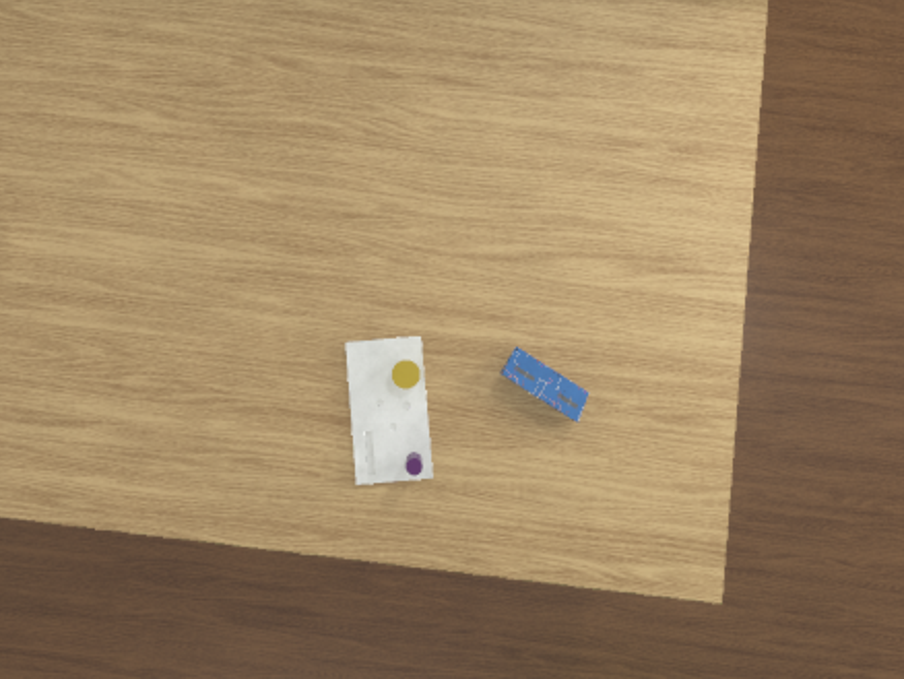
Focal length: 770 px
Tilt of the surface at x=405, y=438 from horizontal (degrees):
1 deg
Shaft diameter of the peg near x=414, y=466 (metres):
0.021m
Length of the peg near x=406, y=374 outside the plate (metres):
0.017m
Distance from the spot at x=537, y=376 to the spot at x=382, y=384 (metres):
0.202m
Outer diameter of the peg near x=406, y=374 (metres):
0.037m
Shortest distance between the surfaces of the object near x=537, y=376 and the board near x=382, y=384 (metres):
0.099m
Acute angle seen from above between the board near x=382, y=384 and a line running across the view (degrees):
85 deg
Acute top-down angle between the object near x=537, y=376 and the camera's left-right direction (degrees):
32 deg
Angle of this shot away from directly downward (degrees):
3 deg
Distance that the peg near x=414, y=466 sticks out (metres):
0.060m
